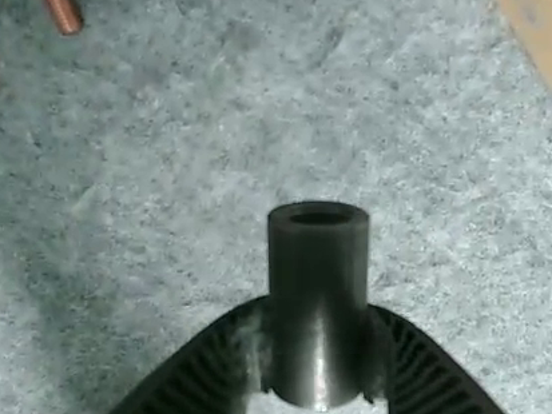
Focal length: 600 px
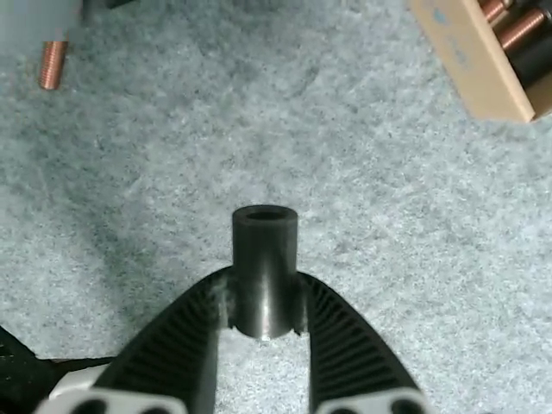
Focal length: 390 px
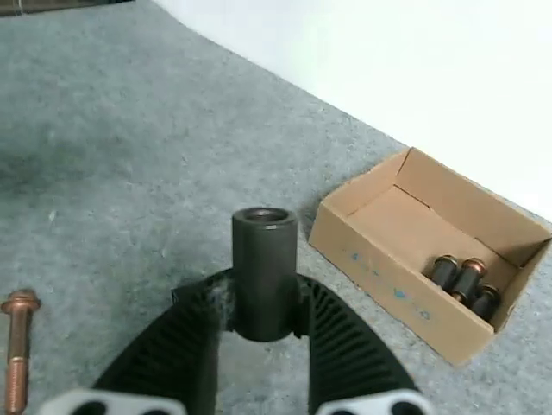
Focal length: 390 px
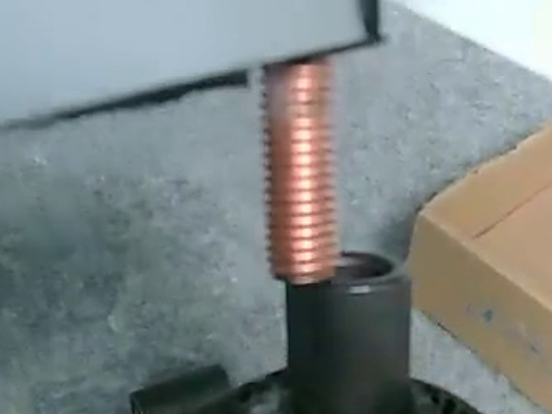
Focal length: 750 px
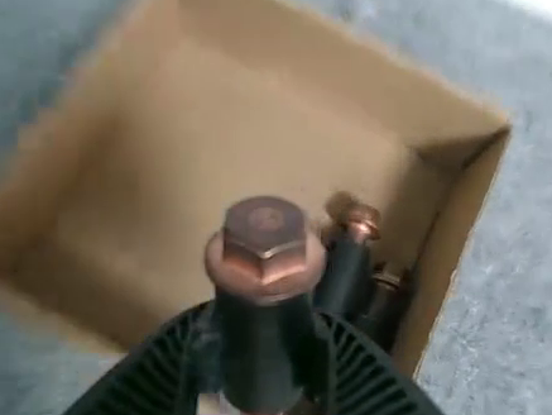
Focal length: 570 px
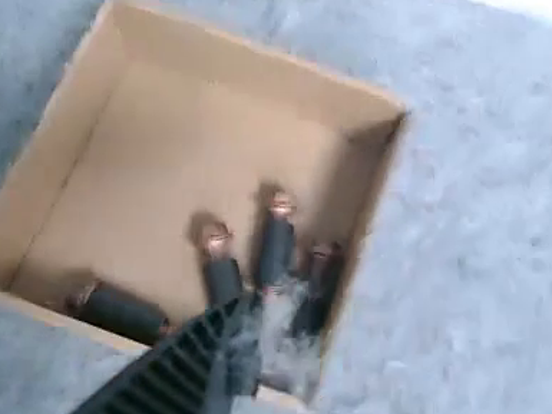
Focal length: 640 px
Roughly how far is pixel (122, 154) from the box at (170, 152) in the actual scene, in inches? Roughly 0.9 inches.
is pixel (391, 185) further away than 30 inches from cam No.
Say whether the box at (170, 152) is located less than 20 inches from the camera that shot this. Yes.
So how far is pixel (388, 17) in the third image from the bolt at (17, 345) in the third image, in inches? Roughly 18.6 inches.
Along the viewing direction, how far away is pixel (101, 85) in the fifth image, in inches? Roughly 9.1 inches.
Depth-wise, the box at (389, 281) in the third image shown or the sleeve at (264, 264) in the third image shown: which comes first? The sleeve.
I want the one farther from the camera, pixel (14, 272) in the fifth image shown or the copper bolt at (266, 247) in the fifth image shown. Pixel (14, 272) in the fifth image shown.
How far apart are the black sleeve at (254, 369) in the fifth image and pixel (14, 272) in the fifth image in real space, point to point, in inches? Roughly 6.1 inches.
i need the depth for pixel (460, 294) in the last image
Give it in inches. Roughly 13.0 inches.
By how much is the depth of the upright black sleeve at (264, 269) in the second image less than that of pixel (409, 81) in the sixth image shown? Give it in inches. 9.9 inches.
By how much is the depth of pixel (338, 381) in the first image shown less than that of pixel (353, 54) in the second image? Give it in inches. 3.8 inches.
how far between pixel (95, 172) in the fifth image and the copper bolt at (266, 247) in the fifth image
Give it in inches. Roughly 6.9 inches.
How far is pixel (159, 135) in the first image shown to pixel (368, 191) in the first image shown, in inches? Roughly 3.5 inches.
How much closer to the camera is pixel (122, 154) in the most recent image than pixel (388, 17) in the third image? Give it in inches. 4.6 inches.
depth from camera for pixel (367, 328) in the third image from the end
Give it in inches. Roughly 4.3 inches.
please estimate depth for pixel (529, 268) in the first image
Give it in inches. Roughly 10.3 inches.
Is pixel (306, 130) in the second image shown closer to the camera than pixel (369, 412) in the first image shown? Yes.
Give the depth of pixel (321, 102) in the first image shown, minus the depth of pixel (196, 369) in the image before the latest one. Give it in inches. 5.5 inches.
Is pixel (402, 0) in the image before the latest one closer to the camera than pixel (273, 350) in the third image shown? No.
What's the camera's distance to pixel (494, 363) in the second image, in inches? Roughly 10.9 inches.
